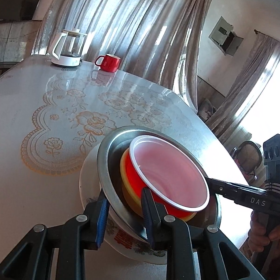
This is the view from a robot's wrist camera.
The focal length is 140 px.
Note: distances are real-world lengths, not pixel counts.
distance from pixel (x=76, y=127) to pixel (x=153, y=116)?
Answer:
26.6 cm.
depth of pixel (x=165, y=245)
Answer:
6.1 cm.
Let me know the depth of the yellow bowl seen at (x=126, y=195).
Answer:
11.6 cm.
